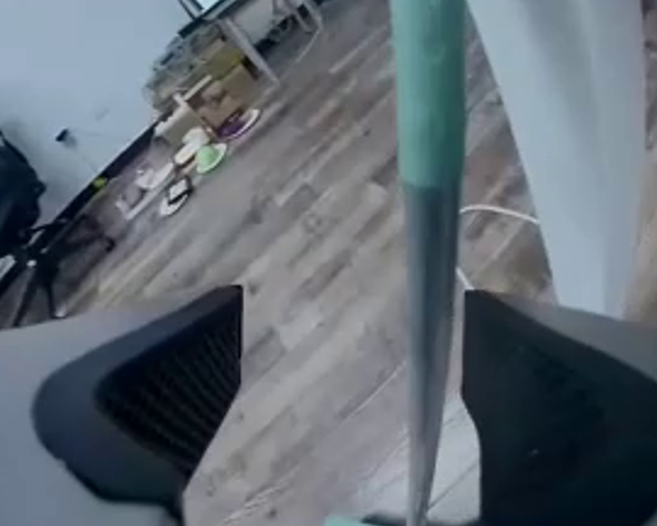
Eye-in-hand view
the surface at (395, 344) → the surface at (208, 96) length: 124.3cm
measured depth of the surface at (215, 234): 114.6cm
closer one (the surface at (283, 232), the surface at (395, 344)): the surface at (395, 344)
